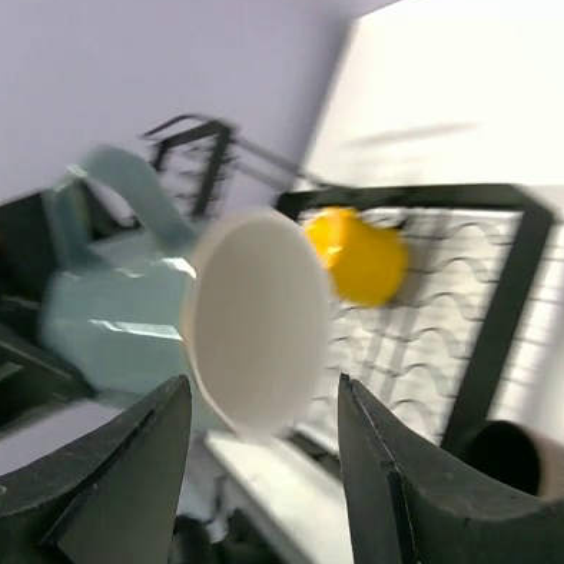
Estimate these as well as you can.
Is the claim 'the dish rack at (444, 355) is not on the right side of the photo' correct?
no
Quick one, camera's view: which side of the yellow mug is closer to the gripper, left or right?
left
